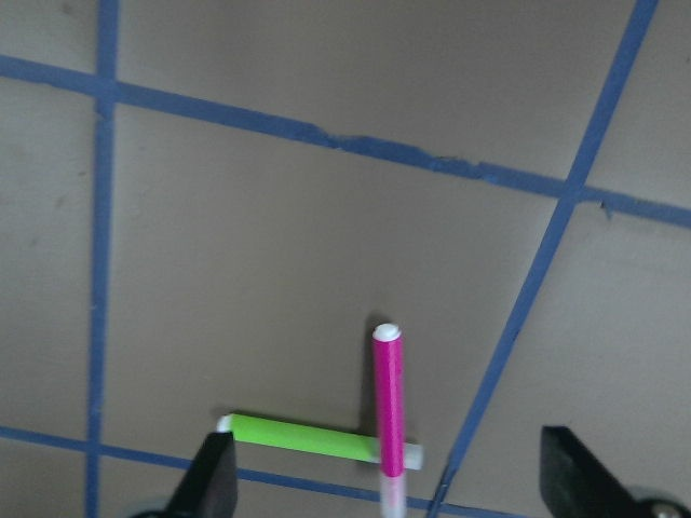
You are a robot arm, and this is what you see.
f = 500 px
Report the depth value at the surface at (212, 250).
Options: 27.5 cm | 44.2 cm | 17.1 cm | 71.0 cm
27.5 cm
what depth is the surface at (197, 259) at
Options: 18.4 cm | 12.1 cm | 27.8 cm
27.8 cm
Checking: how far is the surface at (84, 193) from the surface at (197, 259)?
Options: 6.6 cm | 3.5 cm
6.6 cm
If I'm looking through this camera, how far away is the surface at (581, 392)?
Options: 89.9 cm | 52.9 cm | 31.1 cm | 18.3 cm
31.1 cm
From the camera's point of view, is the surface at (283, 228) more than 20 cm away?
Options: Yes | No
Yes
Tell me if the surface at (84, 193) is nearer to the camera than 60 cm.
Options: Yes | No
Yes
